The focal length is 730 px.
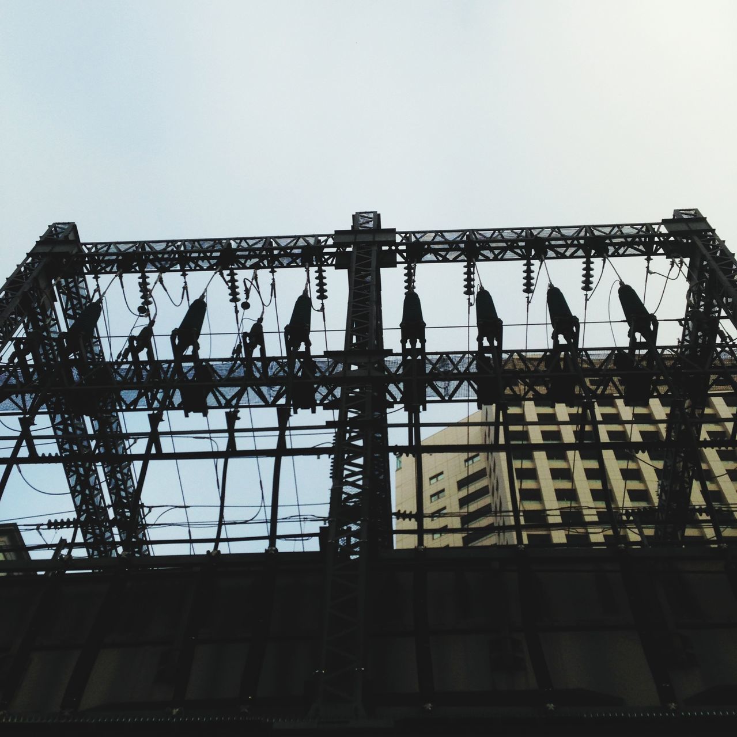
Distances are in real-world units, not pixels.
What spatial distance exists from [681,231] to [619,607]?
11.1 m

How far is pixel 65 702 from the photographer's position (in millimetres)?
10555

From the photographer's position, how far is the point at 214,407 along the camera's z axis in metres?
18.0

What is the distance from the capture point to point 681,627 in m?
11.9

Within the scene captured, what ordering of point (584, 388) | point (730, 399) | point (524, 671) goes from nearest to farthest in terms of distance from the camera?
point (524, 671) < point (584, 388) < point (730, 399)

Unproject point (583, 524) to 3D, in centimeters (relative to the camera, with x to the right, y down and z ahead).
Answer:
(385, 279, 1309)

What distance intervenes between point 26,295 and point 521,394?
505 inches

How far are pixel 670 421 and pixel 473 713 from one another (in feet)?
35.7

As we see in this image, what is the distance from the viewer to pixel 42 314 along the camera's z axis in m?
19.1

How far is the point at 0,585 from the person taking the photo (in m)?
12.7

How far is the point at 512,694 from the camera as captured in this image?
1087cm

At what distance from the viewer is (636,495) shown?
48.1 m

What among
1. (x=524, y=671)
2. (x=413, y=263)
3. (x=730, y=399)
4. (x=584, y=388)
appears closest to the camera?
(x=524, y=671)

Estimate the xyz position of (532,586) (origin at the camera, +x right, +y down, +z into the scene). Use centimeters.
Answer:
(272, 363, 1216)

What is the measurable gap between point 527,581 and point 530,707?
6.90 feet

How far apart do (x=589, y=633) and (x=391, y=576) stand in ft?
11.1

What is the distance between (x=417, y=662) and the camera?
11070mm

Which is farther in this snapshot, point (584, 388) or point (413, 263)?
point (413, 263)

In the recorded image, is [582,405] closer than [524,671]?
No

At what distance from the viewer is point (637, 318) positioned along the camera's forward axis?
17.7 m

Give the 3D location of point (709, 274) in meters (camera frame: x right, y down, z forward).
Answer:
(8.56, -2.37, 18.36)

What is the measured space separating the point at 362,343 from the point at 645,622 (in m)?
8.09
